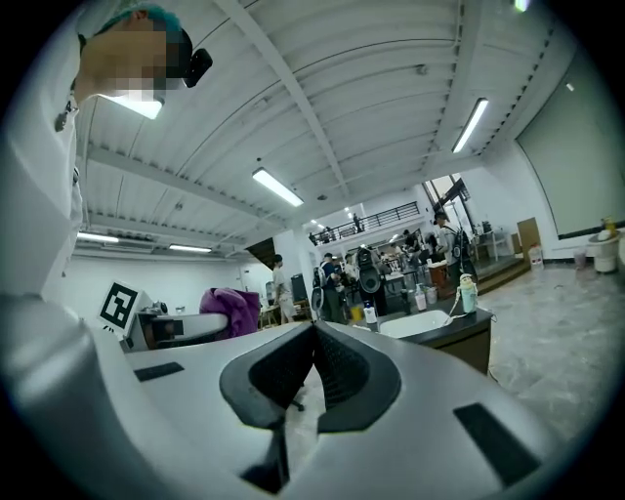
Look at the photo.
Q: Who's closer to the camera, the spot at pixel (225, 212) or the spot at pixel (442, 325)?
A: the spot at pixel (442, 325)
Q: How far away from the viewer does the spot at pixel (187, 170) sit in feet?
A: 5.0ft
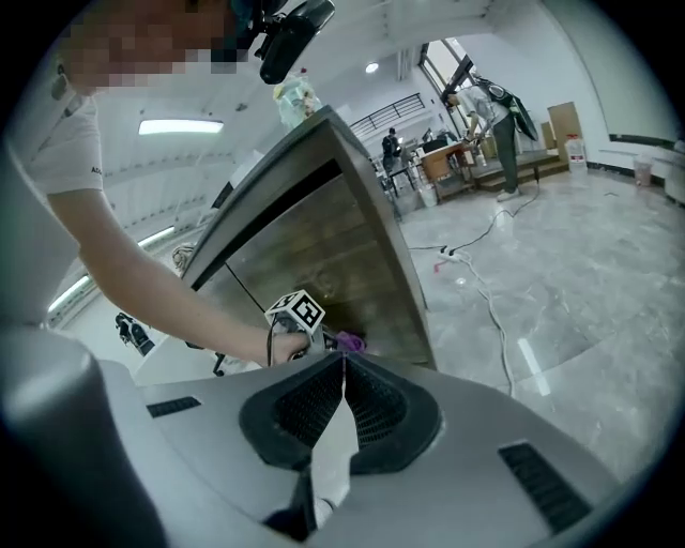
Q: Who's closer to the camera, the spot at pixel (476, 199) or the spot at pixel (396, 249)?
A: the spot at pixel (396, 249)
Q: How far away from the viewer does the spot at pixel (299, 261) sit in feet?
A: 1.0ft
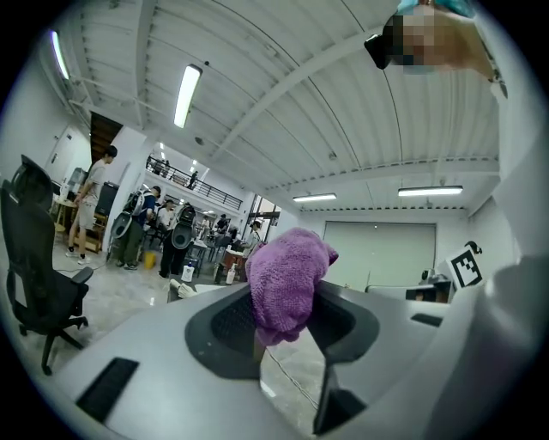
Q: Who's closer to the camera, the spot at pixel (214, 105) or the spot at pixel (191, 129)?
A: the spot at pixel (214, 105)
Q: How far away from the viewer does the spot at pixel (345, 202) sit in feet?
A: 11.6ft
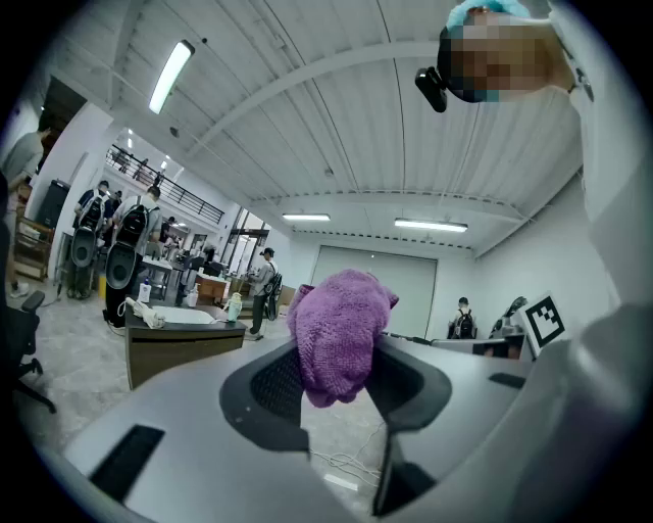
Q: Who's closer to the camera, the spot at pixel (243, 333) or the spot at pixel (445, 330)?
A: the spot at pixel (243, 333)
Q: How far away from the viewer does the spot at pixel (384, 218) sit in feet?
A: 10.2ft
